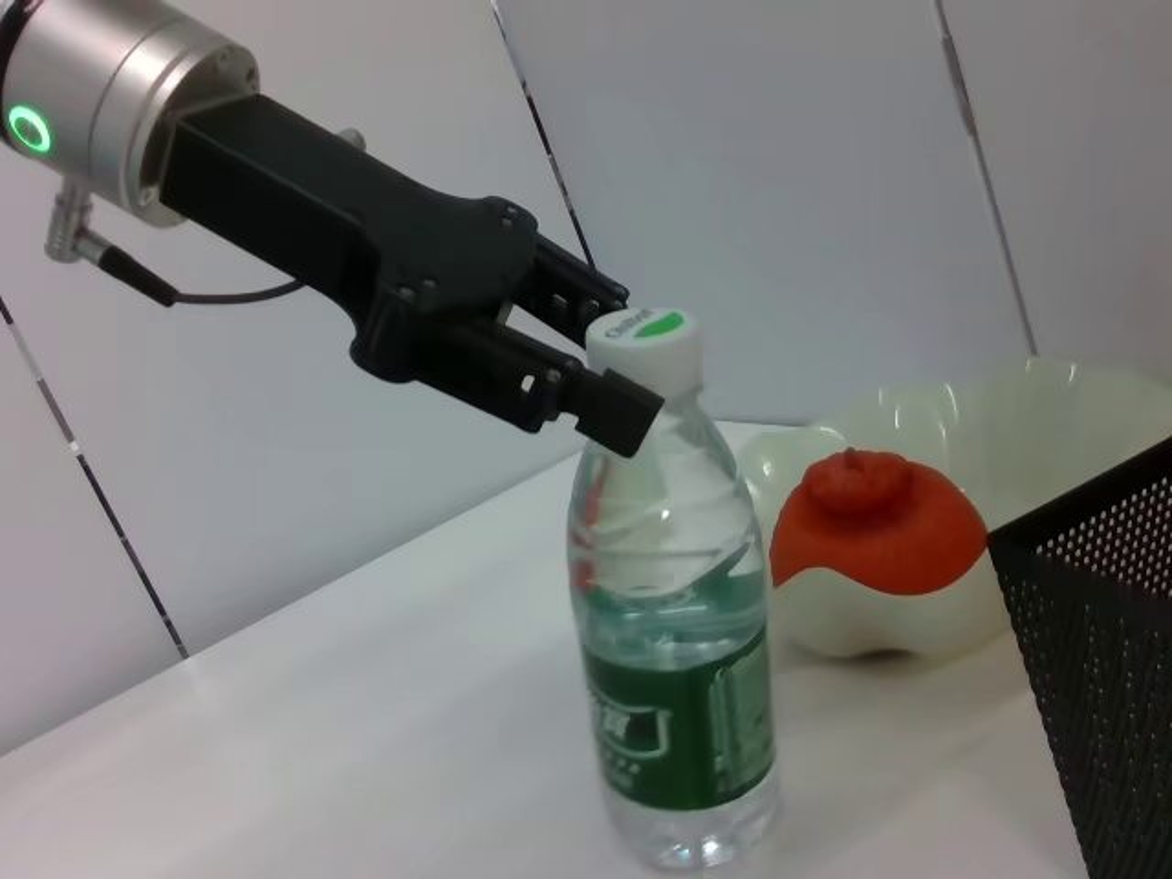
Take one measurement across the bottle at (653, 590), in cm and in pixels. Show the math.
True span ≈ 6.0 cm
Edge pixels: (572, 597), (764, 581)
Span in pixels = √((764 - 572)² + (597 - 581)²) = 193 px
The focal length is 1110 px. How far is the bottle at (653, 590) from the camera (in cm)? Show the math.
Depth = focal length · true span / span in pixels = 1110 · 6.0 / 193 = 34.5 cm
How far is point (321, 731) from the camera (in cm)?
57.7
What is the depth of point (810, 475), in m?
0.462
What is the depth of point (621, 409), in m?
0.307
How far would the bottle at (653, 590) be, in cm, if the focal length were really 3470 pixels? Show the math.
Depth = focal length · true span / span in pixels = 3470 · 6.0 / 193 = 107.9 cm
